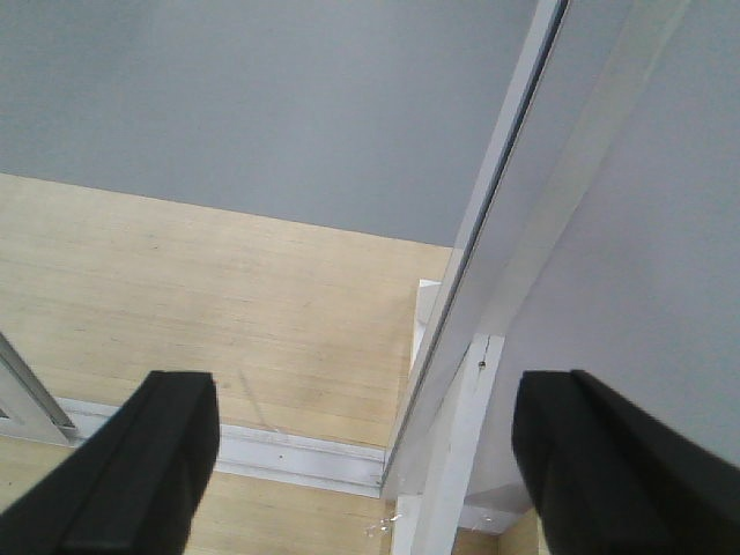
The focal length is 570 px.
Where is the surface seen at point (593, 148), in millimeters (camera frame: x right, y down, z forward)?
(147, -70, 383)

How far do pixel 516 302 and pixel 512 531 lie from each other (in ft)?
2.028

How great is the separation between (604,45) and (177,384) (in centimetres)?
30.1

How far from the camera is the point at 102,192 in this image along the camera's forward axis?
4.658 ft

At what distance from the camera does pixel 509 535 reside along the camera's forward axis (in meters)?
0.978

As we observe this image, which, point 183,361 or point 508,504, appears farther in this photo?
point 183,361

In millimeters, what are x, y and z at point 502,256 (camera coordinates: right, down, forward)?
(107, 1, 467)

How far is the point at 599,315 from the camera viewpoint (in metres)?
0.525

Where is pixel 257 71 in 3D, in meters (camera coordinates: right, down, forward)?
(-0.365, -0.591, 1.854)

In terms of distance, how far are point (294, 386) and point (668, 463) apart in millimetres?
1108

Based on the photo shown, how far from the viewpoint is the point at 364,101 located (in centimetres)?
180.7

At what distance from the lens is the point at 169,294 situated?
4.095ft

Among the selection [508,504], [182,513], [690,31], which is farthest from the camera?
[508,504]

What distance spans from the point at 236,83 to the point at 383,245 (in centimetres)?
78.0

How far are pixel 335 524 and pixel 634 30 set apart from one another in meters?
0.929

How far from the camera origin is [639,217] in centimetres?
42.9

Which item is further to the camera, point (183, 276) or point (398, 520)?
point (183, 276)

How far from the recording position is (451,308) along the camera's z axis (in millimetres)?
534

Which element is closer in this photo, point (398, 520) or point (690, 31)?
point (690, 31)

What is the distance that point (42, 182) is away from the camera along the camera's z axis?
1.425m

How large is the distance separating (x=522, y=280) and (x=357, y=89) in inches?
57.70

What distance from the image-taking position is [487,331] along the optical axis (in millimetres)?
562

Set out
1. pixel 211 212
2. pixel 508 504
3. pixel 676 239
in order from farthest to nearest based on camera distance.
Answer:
pixel 211 212
pixel 508 504
pixel 676 239
